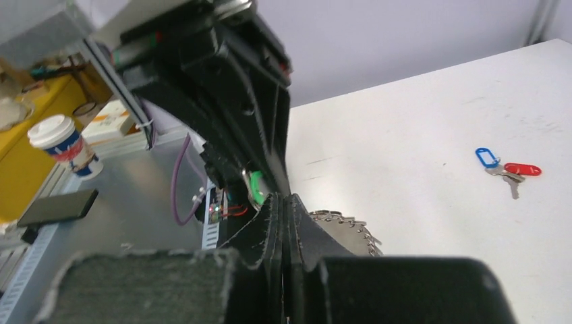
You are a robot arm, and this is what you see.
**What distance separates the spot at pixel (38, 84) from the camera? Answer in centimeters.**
I'd estimate 257.6 centimeters.

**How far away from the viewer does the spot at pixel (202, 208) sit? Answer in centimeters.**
The spot at pixel (202, 208) sits about 55.7 centimeters away.

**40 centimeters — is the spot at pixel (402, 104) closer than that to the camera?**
No.

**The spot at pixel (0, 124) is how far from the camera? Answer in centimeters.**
It's roughly 203.9 centimeters from the lens.

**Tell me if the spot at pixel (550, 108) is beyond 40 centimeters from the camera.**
Yes.

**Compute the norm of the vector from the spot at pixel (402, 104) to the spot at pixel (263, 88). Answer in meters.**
roughly 0.534 meters

